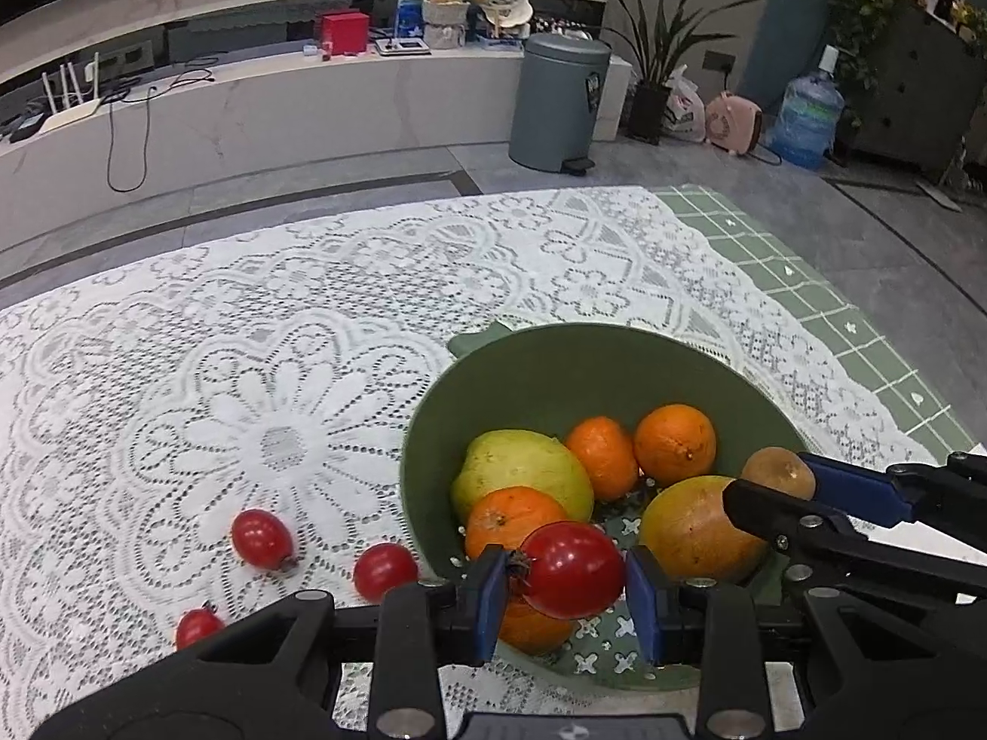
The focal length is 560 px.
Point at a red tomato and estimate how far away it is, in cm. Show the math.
Pixel: (574, 570)
Endpoints: (572, 521), (572, 619)
Size in the image = 619 − 521 = 98 px
Actual size ≈ 2.6 cm
Distance from the camera = focal length × actual size / size in the image = 560 × 2.6 / 98 = 14.9 cm
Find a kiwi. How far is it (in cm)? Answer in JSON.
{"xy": [778, 472], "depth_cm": 19.4}
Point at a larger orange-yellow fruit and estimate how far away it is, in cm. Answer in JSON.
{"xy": [695, 527], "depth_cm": 26.0}
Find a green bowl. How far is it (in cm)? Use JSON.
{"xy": [571, 368], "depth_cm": 30.7}
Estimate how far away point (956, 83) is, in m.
2.148
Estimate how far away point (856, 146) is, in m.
2.265
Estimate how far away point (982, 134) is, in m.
2.883
